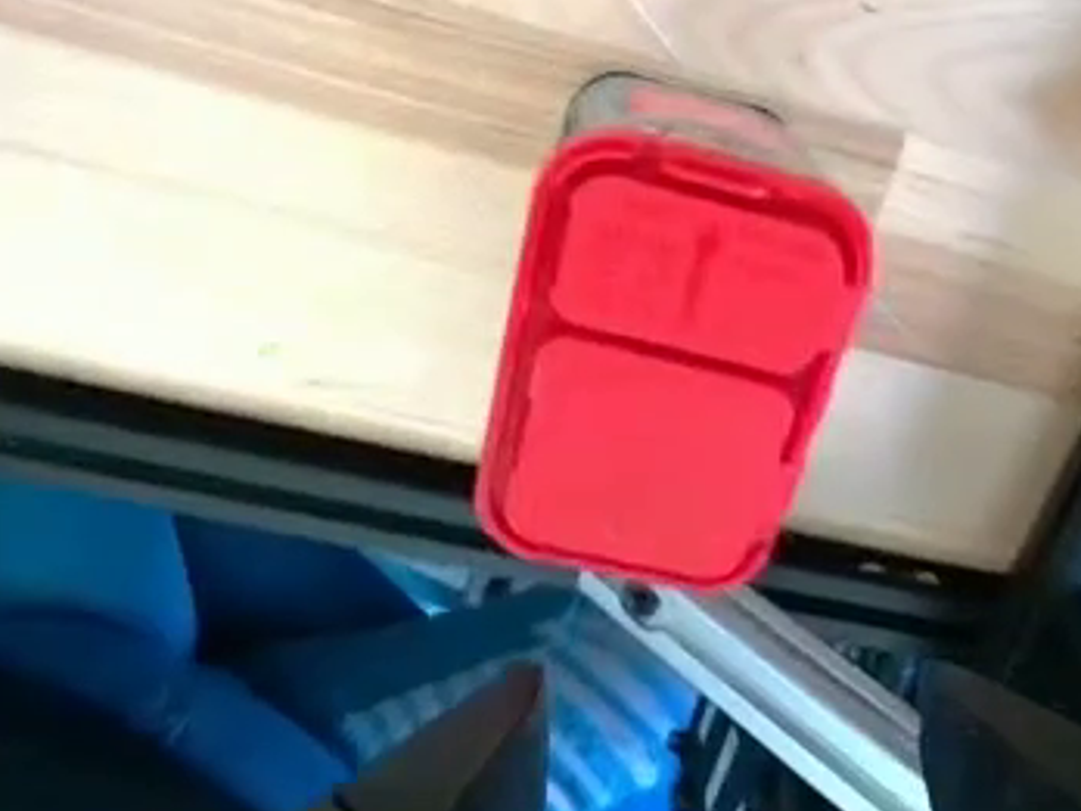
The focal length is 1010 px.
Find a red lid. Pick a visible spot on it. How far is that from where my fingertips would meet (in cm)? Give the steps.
Where the fingertips would meet: pixel (749, 715), depth: about 10.9 cm
Red lid: pixel (694, 268), depth: about 13.7 cm
Ahead = object depth - fingertip depth = 13.7 - 10.9 = 2.8 cm
Right of the fingertips: about -0.5 cm
Down from the fingertips: about -5.6 cm
Distance = sqrt(ahead^2 + right^2 + down^2) = sqrt(2.8^2 + (-0.5)^2 + (-5.6)^2) = 6.3 cm
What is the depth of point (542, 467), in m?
0.152
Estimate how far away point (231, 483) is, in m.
0.243
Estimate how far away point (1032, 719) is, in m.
0.090
